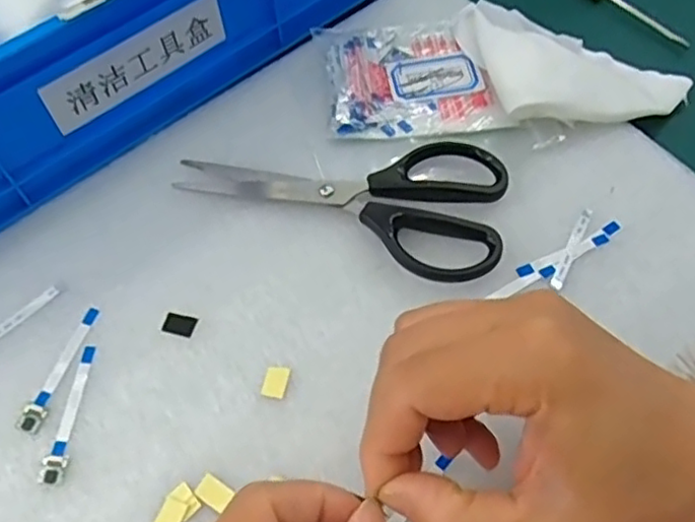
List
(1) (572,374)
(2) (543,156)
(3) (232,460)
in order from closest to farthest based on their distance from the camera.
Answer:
1. (1) (572,374)
2. (3) (232,460)
3. (2) (543,156)

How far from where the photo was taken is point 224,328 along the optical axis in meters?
0.303

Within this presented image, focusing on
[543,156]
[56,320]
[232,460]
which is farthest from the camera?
[543,156]

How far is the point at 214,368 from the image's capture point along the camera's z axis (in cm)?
29.3

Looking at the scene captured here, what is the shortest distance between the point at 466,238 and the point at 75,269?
0.190 metres

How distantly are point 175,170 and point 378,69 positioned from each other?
125 mm

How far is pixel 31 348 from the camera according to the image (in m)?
0.298

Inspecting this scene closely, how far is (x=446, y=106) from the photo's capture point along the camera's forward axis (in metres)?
0.358

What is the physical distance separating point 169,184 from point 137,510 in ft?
0.520

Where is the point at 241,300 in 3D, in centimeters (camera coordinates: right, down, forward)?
(-5.0, 1.8, 30.9)

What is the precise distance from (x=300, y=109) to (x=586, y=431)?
23.3 centimetres

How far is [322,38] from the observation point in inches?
14.80

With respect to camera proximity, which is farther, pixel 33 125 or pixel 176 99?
pixel 176 99

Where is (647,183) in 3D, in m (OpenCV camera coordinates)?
(0.154, -0.040, 0.337)

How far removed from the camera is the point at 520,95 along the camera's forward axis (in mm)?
339

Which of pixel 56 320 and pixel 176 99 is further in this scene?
pixel 176 99

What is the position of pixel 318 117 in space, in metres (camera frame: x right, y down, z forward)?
(-0.016, -0.077, 0.354)

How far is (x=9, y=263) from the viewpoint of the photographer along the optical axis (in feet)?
1.056

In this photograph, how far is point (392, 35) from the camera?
38.1 cm

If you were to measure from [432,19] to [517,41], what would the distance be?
0.188 feet

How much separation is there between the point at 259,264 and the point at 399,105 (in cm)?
12.0

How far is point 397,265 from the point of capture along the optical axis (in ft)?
1.036
